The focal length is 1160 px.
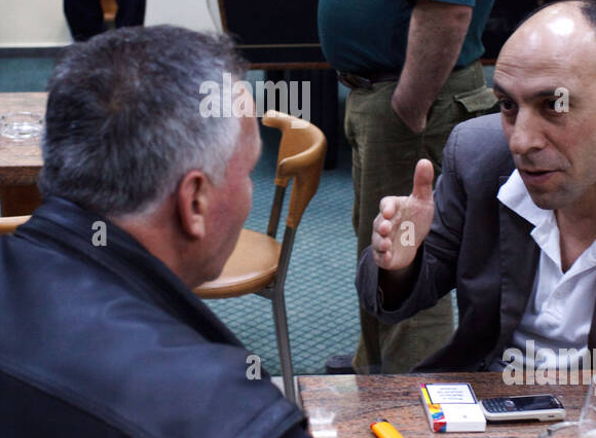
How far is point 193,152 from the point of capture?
1197mm

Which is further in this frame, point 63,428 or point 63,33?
point 63,33

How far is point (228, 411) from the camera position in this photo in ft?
3.25

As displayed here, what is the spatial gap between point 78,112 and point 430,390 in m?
0.69

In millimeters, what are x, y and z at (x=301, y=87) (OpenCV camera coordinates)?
(15, -576, 5084)

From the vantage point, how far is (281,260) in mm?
2901

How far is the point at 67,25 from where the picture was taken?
7.08 m

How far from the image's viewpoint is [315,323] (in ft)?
11.9

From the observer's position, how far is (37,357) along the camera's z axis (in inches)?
40.3

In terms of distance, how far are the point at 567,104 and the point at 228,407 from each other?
0.91m

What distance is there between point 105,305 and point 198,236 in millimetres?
182

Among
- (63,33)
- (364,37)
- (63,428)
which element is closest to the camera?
(63,428)

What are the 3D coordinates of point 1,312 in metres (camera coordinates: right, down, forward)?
(-0.27, 0.09, 1.07)

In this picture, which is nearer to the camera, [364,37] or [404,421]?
[404,421]

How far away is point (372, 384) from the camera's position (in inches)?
65.8

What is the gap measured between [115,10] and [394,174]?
356 cm

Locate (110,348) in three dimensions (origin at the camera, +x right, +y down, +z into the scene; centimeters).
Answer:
(-16, 11, 102)

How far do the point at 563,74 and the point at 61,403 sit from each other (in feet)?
3.27

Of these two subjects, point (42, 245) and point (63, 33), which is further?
point (63, 33)

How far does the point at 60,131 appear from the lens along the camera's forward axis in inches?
47.2

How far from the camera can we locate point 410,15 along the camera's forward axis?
268 centimetres

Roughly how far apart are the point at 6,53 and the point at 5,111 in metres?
4.08

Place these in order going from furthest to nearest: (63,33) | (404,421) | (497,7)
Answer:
(63,33), (497,7), (404,421)
